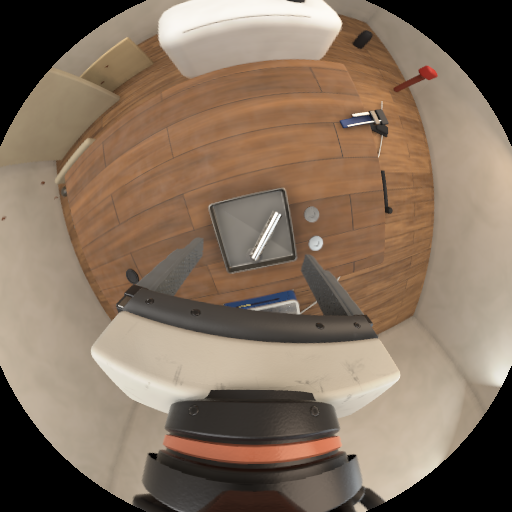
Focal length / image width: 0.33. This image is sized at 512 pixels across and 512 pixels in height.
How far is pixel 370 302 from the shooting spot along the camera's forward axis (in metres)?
1.40

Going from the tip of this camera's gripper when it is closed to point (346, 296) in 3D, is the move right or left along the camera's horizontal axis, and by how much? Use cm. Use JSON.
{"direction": "right", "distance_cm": 7.8}

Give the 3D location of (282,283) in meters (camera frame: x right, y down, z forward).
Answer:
(0.068, 0.071, 0.423)

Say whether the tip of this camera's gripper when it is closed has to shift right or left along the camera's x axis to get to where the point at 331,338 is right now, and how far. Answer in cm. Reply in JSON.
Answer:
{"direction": "right", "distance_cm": 3.7}

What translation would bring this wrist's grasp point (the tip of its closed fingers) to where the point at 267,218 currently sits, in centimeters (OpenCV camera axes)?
(2.7, -7.9, 14.5)

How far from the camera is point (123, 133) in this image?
0.854 feet

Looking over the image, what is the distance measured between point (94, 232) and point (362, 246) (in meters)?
0.81

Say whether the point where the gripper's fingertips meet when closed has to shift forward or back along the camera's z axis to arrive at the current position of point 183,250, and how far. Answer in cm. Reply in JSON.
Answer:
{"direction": "back", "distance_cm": 5.5}

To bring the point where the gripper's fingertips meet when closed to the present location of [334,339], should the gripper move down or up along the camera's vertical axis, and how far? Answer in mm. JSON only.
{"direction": "down", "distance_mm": 40}

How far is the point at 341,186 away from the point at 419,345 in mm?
2369

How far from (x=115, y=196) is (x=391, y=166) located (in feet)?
5.60

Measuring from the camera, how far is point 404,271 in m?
1.28

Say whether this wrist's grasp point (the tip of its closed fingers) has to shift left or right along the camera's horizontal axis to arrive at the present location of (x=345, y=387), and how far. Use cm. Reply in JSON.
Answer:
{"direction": "right", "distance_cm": 3.4}

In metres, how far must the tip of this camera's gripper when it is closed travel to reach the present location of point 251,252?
0.16

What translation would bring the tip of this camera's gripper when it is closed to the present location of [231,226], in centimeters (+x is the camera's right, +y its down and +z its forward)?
(-5.1, -6.3, 15.1)

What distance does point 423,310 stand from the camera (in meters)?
1.35

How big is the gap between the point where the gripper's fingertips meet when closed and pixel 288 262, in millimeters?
210

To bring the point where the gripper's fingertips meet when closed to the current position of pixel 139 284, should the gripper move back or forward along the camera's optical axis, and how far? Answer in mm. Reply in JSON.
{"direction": "back", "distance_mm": 117}

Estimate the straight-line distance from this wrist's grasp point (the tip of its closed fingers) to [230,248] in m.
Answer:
0.18

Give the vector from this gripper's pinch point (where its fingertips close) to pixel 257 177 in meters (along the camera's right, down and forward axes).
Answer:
(0.006, -0.164, 0.120)
